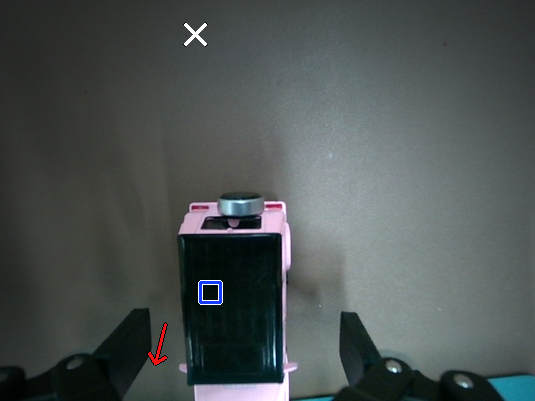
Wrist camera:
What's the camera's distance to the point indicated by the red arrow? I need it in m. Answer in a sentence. I'd say 0.197m.
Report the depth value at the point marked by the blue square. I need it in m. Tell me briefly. Estimated at 0.133m.
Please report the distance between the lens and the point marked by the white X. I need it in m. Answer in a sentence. The depth is 0.166m.
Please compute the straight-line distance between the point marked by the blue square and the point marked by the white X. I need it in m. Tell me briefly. ~0.129m
